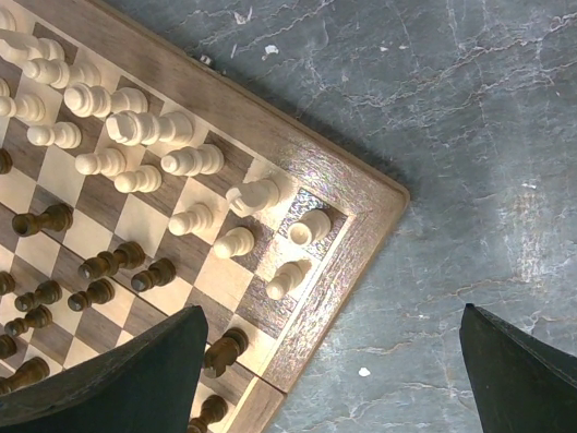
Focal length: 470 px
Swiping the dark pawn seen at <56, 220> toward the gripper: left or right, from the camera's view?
right

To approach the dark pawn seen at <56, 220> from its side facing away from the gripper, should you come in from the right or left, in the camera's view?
left

